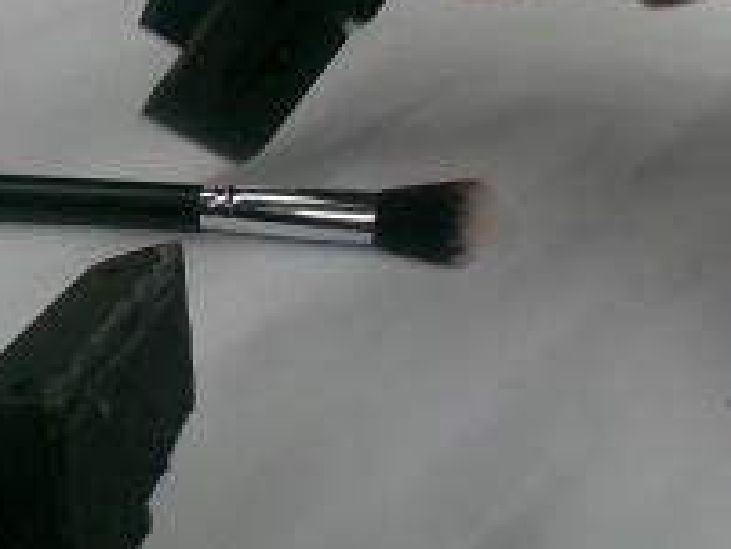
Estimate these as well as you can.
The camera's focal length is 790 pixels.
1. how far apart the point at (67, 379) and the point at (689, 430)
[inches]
6.0in
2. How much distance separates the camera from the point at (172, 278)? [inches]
3.6in
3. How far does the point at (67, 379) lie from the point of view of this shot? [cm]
6.9cm
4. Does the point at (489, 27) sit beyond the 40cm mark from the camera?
nope
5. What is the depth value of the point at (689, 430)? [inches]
7.1in
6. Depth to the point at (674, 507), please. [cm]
16.8cm
